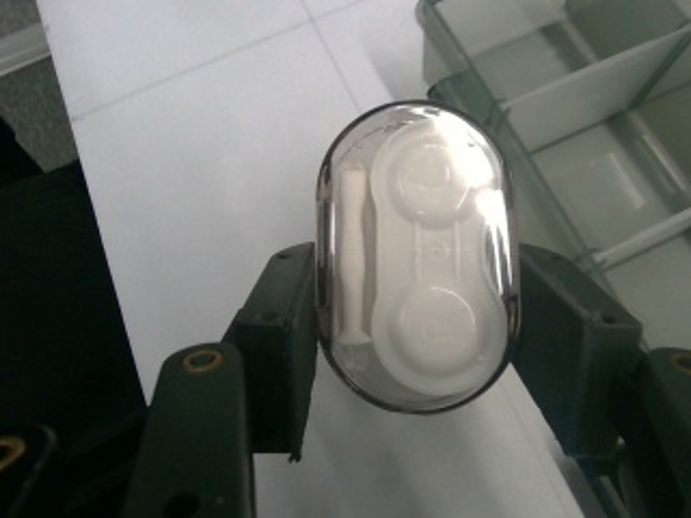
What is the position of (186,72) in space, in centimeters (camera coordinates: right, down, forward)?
(-6.5, -7.7, 19.6)

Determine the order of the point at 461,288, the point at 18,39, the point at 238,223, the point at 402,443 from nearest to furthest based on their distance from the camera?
the point at 461,288
the point at 402,443
the point at 238,223
the point at 18,39

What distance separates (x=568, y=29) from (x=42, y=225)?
0.234m

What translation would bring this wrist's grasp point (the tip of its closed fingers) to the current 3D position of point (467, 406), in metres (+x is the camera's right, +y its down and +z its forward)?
(0.024, 0.040, 0.035)

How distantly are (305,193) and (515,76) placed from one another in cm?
9.2

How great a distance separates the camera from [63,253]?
0.203 metres

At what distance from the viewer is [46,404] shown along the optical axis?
17.4cm

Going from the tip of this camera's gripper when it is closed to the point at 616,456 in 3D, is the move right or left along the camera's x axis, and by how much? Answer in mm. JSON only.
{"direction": "right", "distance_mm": 27}

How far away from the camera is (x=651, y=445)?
0.060m

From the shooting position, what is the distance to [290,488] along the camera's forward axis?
0.481 ft

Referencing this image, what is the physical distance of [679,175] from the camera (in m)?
0.156

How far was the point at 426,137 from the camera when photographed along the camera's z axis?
8.0cm

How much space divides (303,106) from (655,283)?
0.462 feet

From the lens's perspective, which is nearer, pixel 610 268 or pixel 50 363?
pixel 610 268

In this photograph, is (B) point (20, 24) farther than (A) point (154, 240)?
Yes

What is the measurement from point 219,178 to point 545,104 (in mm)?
117

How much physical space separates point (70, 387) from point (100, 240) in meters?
0.062

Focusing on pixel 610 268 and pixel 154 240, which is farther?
pixel 154 240

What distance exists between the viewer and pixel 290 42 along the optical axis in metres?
0.195

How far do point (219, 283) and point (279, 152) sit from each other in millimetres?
55

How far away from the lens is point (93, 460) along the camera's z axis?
0.064 meters

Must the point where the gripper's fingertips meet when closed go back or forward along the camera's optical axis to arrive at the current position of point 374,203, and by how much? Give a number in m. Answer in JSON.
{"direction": "back", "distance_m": 0.031}

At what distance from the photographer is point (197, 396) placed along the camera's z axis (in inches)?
2.42

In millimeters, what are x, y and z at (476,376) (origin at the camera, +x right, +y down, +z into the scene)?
(22, 20, 77)

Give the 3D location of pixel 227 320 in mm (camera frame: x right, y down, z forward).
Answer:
(-40, 21, 164)

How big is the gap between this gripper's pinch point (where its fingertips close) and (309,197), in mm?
74

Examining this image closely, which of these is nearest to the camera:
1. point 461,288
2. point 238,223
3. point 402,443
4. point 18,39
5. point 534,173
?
point 461,288
